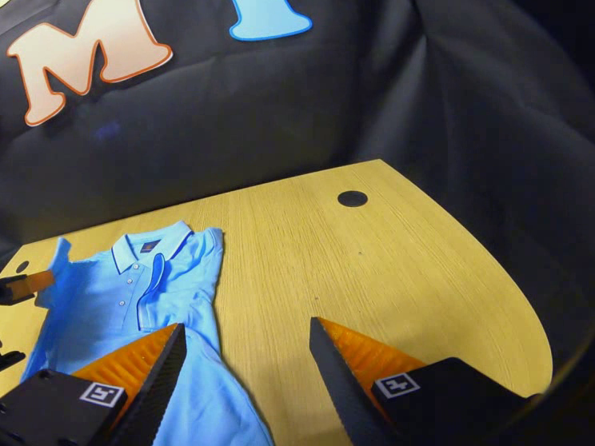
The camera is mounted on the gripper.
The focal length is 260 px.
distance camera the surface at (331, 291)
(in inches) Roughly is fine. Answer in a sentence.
The scene depth at the surface at (331, 291) is 12 in.
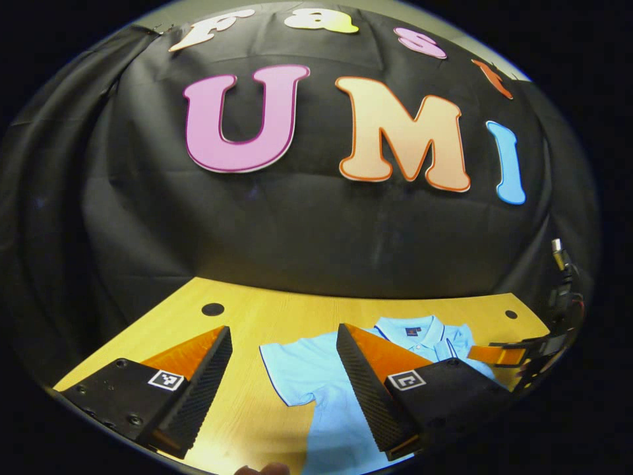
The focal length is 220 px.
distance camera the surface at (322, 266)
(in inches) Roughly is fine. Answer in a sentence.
The scene depth at the surface at (322, 266) is 19 in.
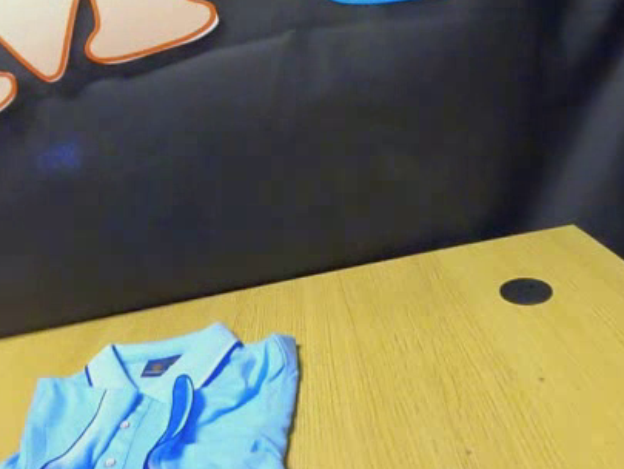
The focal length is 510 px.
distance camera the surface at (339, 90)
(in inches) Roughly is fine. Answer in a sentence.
The scene depth at the surface at (339, 90) is 21 in.
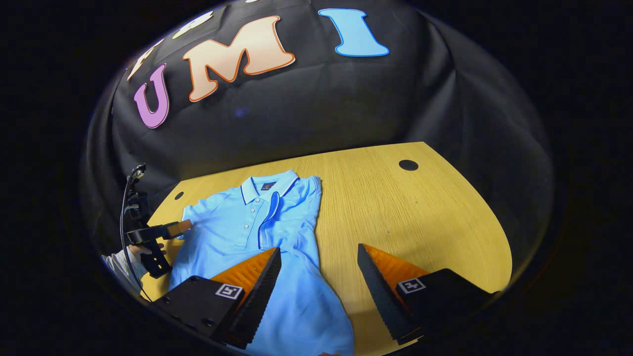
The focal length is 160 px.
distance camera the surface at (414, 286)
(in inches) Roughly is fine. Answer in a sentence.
The scene depth at the surface at (414, 286) is 2 in.
